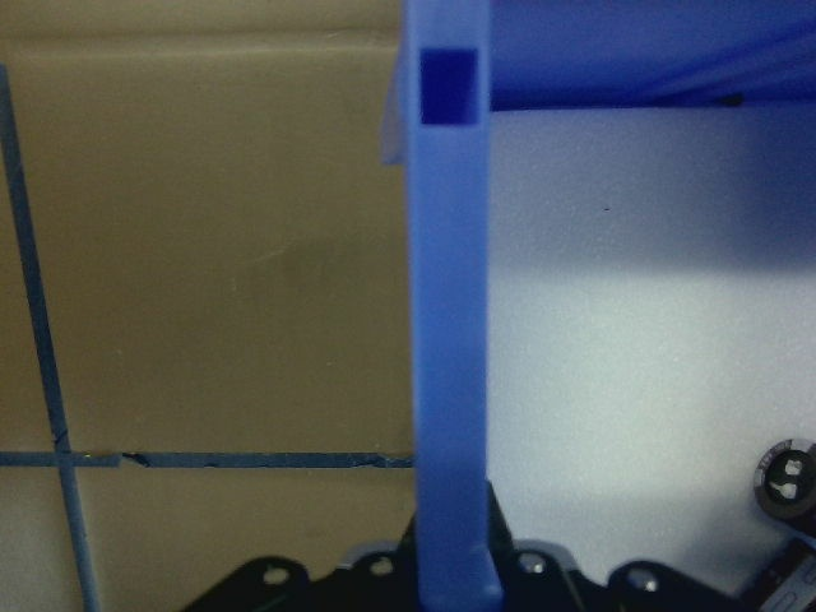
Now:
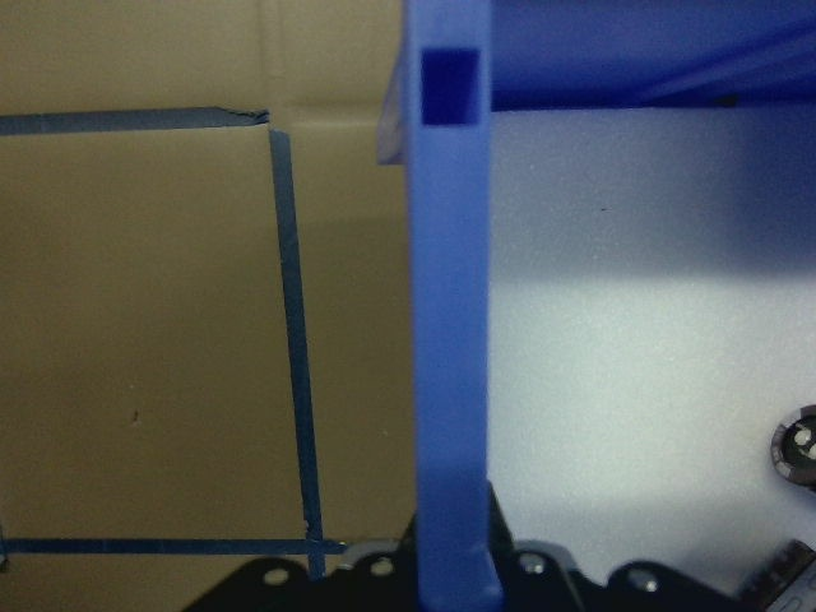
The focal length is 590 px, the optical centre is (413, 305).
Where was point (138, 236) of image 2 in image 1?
out of view
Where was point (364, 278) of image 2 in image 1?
[86, 190]
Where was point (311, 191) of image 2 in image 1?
[34, 105]
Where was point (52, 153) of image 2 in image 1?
out of view
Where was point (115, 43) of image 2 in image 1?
out of view
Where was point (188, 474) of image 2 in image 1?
out of view
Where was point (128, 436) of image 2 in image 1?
out of view
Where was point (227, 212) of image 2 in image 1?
out of view
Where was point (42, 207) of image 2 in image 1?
out of view
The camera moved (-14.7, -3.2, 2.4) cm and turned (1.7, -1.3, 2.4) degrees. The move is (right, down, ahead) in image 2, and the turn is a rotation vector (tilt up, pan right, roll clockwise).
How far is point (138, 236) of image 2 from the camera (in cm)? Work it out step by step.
Match in image 1: out of view, so can't triangulate
Depth ≈ 30.5 cm
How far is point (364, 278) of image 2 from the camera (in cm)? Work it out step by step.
Match in image 1: (86, 190)
Lens distortion: small
Without the rotation = (86, 190) rotated by (-1.7, 1.3, -2.4) degrees = (101, 223)
Disparity in x = 101 - 364 = -263 px
Pixels from centre = 101 - 413 = -312 px
Depth = (focal length · move right - pixels from centre · move ahead) / disparity = (590 · (-14.7) - (-312) · 2.4) / (-263) = (-8673 - (-748.8)) / (-263) = -7924.2 / (-263) = 30.1 cm
